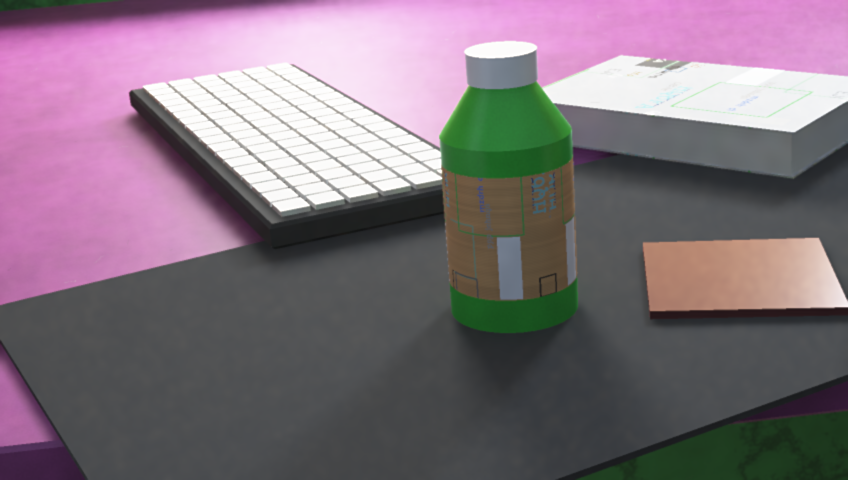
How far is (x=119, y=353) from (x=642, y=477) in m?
1.281

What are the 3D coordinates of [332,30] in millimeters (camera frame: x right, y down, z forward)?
(-84, -193, 1236)

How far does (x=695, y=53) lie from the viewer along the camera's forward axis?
3.422 ft

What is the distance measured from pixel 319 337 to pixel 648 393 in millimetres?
150

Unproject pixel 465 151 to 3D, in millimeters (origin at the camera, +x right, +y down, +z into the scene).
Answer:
(17, -36, 549)

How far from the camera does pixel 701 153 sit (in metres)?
0.767

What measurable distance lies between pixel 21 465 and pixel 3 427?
2.2 cm

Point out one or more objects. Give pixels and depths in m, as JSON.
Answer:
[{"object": "keyboard", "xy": [295, 152], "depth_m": 0.793}]

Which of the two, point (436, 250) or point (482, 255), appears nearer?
point (482, 255)

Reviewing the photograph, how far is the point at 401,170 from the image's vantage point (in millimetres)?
744

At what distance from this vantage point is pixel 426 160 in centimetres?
75.9

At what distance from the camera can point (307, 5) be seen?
1369mm

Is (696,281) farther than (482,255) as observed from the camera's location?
Yes

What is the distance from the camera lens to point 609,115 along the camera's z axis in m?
0.799

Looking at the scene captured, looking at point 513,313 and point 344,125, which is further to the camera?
point 344,125

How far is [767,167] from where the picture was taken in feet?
2.438

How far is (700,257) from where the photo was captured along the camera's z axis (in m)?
0.625

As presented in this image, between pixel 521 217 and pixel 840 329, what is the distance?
0.139 meters
